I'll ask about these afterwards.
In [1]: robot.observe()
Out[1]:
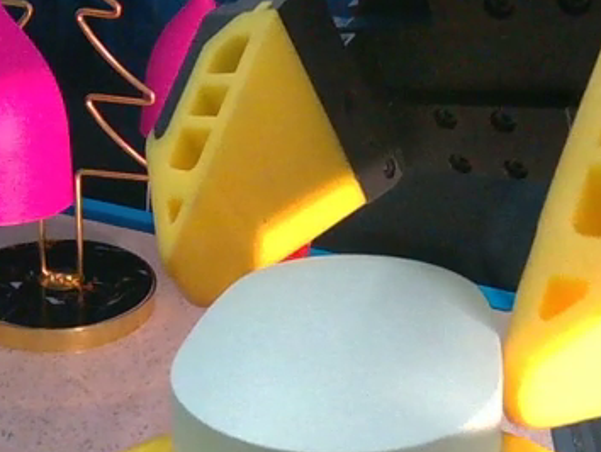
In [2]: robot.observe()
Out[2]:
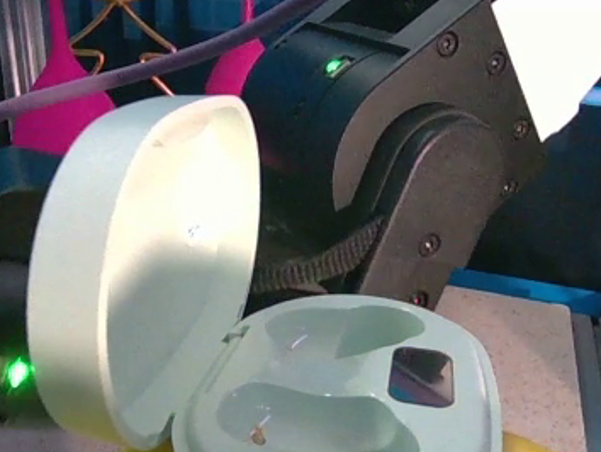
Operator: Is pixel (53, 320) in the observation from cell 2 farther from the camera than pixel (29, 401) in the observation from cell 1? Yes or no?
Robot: no
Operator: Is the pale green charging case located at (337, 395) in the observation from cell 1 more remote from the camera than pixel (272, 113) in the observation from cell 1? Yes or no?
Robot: no
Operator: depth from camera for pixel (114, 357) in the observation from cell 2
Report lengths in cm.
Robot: 7.6 cm
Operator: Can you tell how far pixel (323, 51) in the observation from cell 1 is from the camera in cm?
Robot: 15.7 cm
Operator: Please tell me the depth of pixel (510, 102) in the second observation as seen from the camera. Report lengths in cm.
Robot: 18.0 cm
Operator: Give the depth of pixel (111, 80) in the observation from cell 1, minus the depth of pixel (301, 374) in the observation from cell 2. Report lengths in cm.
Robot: 64.3 cm
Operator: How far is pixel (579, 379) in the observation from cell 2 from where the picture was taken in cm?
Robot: 57.3 cm
